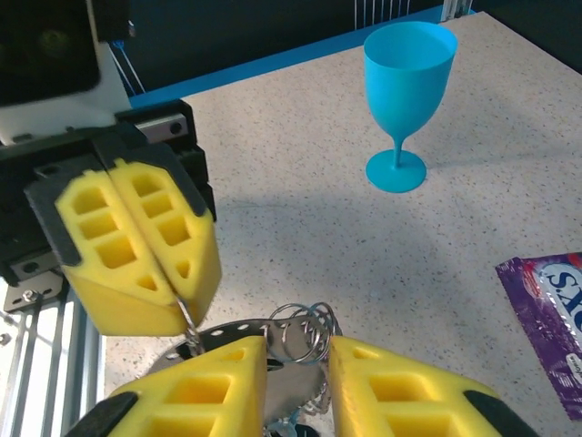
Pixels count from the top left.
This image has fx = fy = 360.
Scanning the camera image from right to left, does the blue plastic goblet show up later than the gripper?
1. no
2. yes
1
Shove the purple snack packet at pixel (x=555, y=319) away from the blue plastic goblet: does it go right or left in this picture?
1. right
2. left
1
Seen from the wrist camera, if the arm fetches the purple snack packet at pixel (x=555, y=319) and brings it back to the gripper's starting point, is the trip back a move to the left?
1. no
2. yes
2
